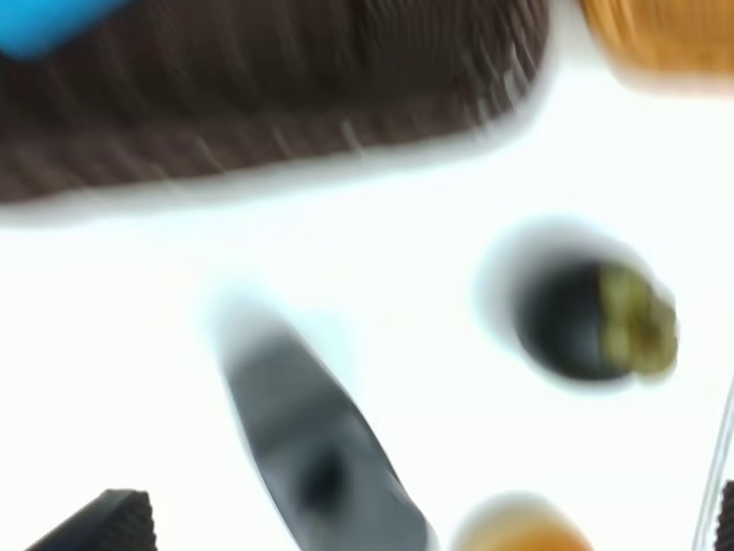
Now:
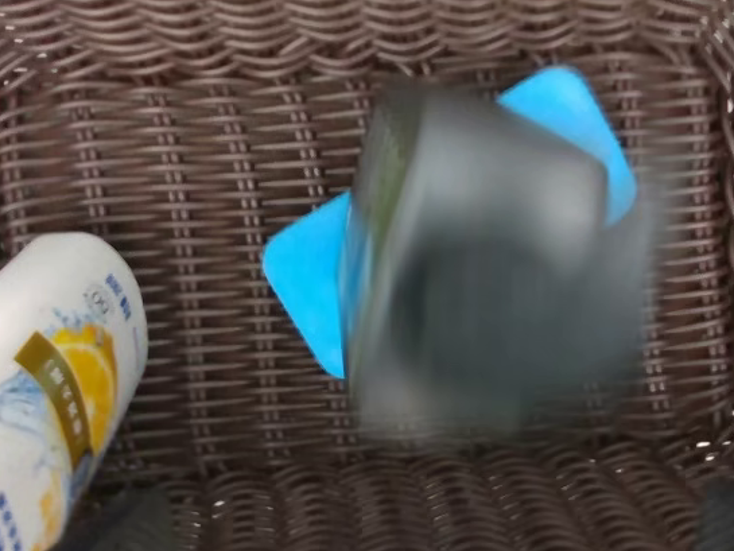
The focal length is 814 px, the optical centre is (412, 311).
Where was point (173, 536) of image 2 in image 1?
on the gripper
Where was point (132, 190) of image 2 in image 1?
out of view
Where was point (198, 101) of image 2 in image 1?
out of view
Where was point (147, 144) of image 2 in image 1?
out of view
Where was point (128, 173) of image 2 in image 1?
out of view
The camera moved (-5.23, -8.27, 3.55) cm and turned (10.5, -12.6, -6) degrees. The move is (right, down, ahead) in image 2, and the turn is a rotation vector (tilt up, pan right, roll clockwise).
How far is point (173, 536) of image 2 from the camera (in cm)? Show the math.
In image 1: it moves with the camera, so can't triangulate
Depth by eye ≈ 12.0 cm
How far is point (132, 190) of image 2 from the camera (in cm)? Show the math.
In image 1: out of view, so can't triangulate
Depth by eye ≈ 26.9 cm
